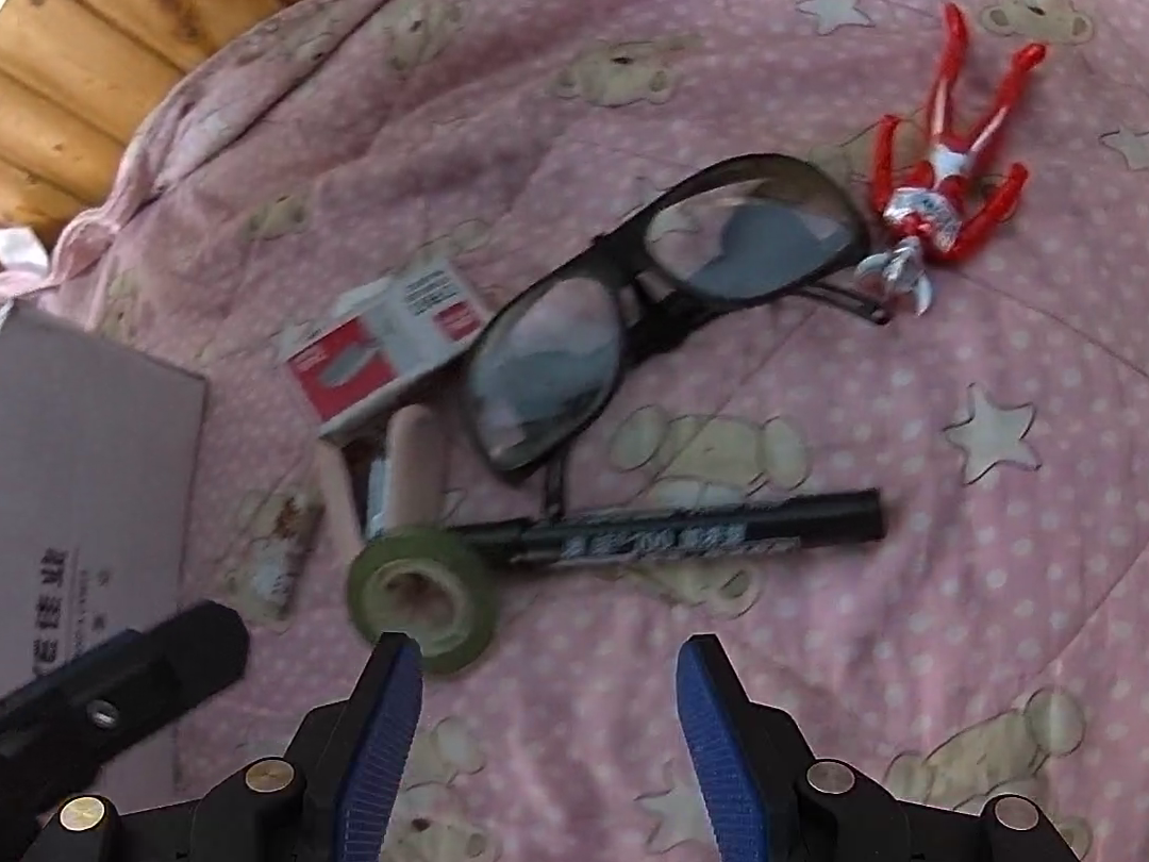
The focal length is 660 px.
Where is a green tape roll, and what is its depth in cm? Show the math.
Location: (418, 583)
Endpoints: (353, 560), (495, 630)
Size in the image = √((495 − 353)² + (630 − 560)²) = 158 px
Physical size ≈ 4.8 cm
Distance = focal length × physical size ÷ size in the image = 660 × 4.8 ÷ 158 = 20.1 cm
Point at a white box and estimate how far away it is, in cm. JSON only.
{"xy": [63, 554], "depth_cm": 22.7}
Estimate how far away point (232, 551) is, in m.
0.273
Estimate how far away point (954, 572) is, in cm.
14.2
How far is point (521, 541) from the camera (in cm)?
18.9
